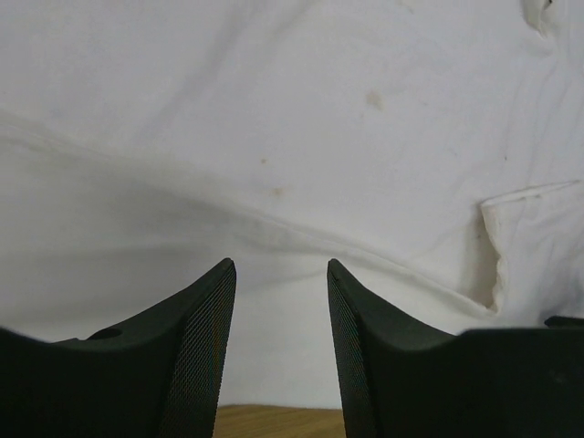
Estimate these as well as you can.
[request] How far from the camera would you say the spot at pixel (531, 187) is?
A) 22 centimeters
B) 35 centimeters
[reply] B
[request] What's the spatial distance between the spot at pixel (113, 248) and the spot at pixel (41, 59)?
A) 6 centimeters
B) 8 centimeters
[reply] B
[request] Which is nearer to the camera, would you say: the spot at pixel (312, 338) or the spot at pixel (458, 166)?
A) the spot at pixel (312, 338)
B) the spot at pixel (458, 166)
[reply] A
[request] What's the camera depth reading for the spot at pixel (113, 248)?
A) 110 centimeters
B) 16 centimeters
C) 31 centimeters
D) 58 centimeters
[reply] B
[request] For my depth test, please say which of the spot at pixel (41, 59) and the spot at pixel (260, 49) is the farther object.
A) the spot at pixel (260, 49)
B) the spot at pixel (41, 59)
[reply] A
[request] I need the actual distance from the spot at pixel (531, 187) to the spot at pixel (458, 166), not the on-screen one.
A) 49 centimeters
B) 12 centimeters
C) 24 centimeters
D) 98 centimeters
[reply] B
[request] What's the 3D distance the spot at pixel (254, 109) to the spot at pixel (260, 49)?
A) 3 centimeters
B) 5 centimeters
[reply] A
